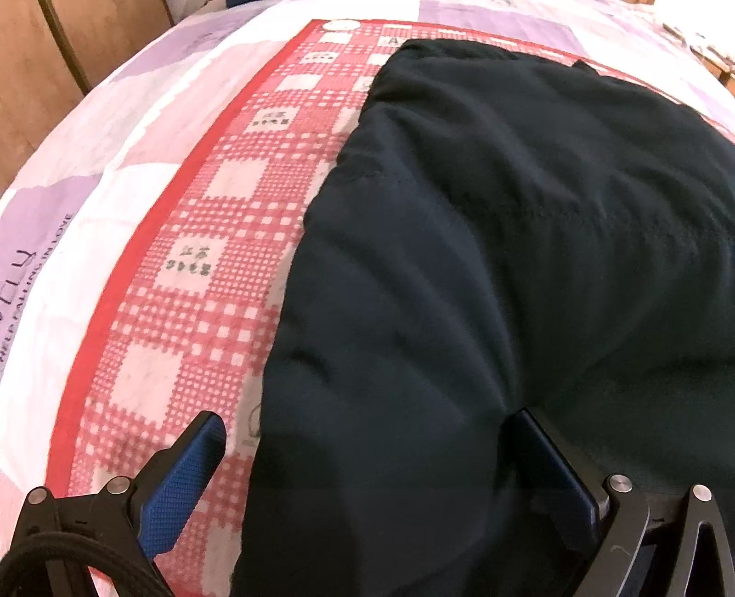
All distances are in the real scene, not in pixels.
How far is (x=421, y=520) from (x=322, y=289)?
89 mm

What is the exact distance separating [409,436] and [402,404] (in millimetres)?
12

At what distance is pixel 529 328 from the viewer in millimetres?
102

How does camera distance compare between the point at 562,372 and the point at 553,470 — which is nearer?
the point at 553,470

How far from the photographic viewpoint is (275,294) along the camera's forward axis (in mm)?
133

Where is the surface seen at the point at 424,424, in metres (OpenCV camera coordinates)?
(0.021, 0.039, 0.094)

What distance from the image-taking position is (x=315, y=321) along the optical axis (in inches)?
4.02

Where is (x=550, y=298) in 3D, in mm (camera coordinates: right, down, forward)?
(75, -5, 101)

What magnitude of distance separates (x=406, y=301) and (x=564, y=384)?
0.244 ft

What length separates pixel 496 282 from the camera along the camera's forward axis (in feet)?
0.354

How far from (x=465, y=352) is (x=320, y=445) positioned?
59mm

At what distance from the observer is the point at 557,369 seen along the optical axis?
0.097 metres

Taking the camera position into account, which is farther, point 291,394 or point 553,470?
point 291,394

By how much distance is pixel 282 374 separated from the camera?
10.0 centimetres

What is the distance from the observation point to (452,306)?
0.102 meters

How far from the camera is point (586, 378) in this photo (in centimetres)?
9.4

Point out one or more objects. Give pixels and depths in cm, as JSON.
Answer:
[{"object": "garment", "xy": [505, 274], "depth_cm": 10.8}]
